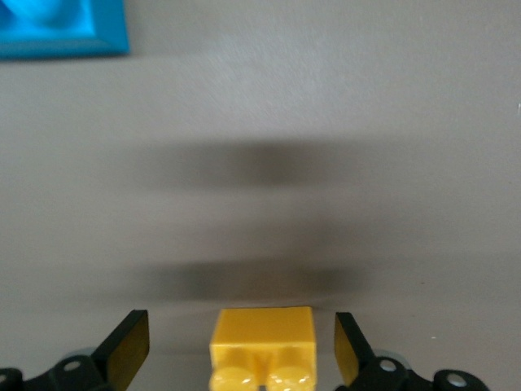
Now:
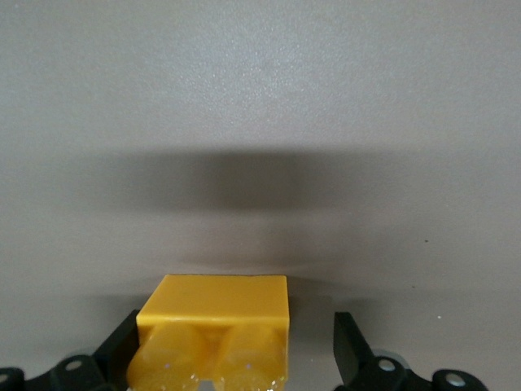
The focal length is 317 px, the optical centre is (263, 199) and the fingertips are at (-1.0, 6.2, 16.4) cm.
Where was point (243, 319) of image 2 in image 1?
[282, 344]
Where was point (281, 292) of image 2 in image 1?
[306, 320]
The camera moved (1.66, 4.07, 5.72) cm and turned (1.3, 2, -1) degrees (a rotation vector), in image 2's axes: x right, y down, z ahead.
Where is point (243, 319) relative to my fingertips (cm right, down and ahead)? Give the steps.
Same point in image 1: (282, 344)
Lens distortion: small
Without the rotation = (282, 344) rotated by (-1.3, -2, 1) degrees = (268, 353)
Shift in y = 353 - 319 = 34 px
Pixels from centre = 353 - 199 = 154 px
Depth = (focal length × move down - pixels from centre × move ahead) / shift = (317 × 4.07 - 154 × 5.72) / 34 = (1290.19 - 880.88) / 34 = 409.31 / 34 = 12.0 cm
Right of the camera = (x - centre x) × depth / focal length = (243 - 263) × 12.0 / 317 = -0.8 cm
Down from the camera = (y - centre y) × depth / focal length = (319 - 199) × 12.0 / 317 = 4.5 cm
From the fingertips = (right, down, depth) - fingertips = (-0.8, 4.5, 12.0) - (-1.0, 6.2, 16.4) = (0.2, -1.7, -4.4) cm
Between the fingers? no
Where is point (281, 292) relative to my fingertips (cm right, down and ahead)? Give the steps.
Same point in image 1: (306, 320)
Lens distortion: small
Without the rotation = (306, 320) rotated by (-1.3, -2, 1) degrees = (293, 328)
Shift in y = 328 - 292 = 36 px
Pixels from centre = 328 - 199 = 129 px
Depth = (focal length × move down - pixels from centre × move ahead) / shift = (317 × 4.07 - 129 × 5.72) / 36 = (1290.19 - 737.88) / 36 = 552.31 / 36 = 15.3 cm
Right of the camera = (x - centre x) × depth / focal length = (281 - 263) × 15.3 / 317 = 0.9 cm
Down from the camera = (y - centre y) × depth / focal length = (292 - 199) × 15.3 / 317 = 4.5 cm
From the fingertips = (right, down, depth) - fingertips = (0.9, 4.5, 15.3) - (-1.0, 6.2, 16.4) = (1.9, -1.7, -1.1) cm
Between the fingers? maybe
